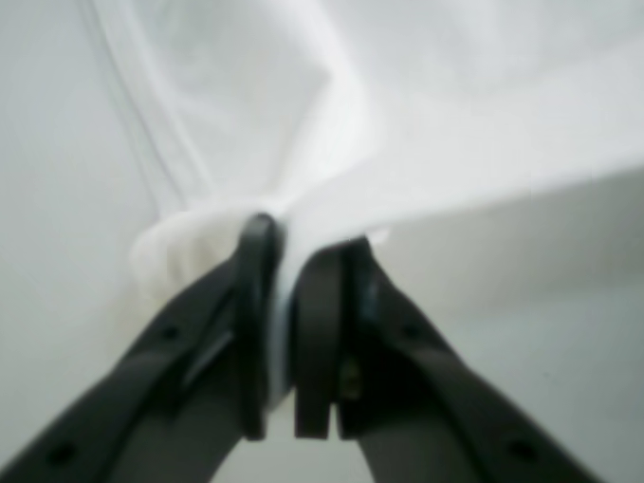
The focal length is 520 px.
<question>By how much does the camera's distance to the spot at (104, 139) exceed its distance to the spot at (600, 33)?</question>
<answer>The spot at (104, 139) is 87mm farther back.</answer>
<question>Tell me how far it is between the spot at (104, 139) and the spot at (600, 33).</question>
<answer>About 212mm, straight-line.</answer>
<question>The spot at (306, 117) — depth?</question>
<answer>About 202mm.</answer>
